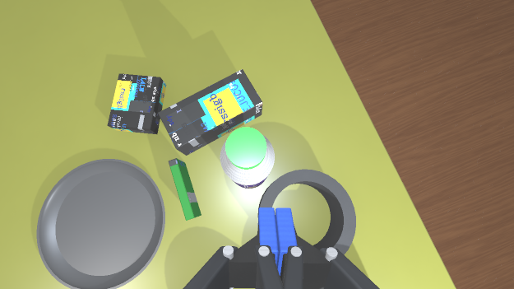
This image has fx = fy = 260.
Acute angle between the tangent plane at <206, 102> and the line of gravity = 90 degrees
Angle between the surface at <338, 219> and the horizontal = 90 degrees
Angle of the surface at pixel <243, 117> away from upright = 1 degree
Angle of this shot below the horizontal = 78 degrees
